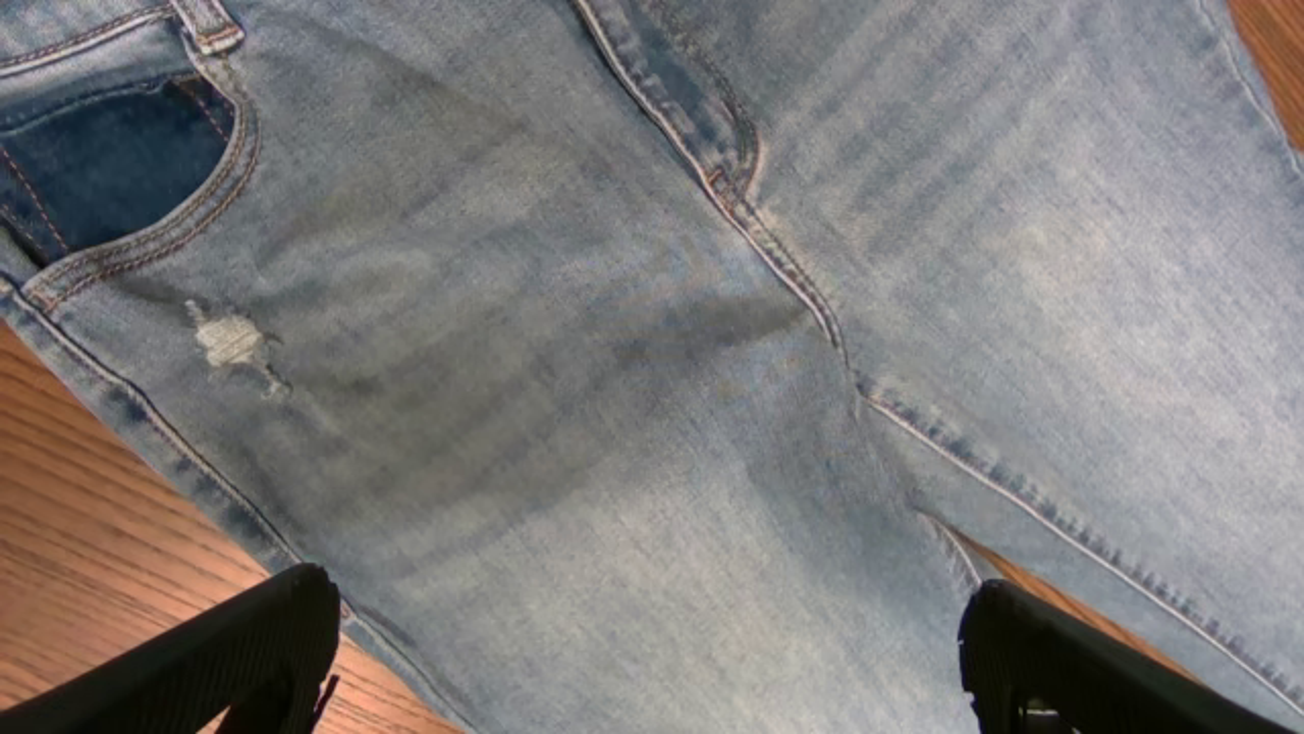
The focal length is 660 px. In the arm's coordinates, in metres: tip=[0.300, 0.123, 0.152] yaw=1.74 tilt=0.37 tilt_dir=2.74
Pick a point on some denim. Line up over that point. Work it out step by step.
Denim: pixel (648, 306)
Spot straight below the gripper: (564, 396)
Gap right in the picture ≈ 0.032 m
Gap up in the picture ≈ 0.034 m
Picture right, in the arm's axes = (cos(yaw), sin(yaw)) = (cos(1.74), sin(1.74)) = (-0.168, 0.986)
Picture up, in the arm's axes = (-sin(yaw), cos(yaw)) = (-0.986, -0.168)
Move = gap right × picture right + gap up × picture up = 0.032 × (-0.168, 0.986) + 0.034 × (-0.986, -0.168) = (-0.039, 0.026) m
Goal = tip + move = (0.300, 0.123) + (-0.039, 0.026) = (0.261, 0.149) m
Distance to move = √((-0.039)² + 0.026²) = 0.047 m
Lined up already (within 0.02 m)? 0.047 ≥ 0.02, so no
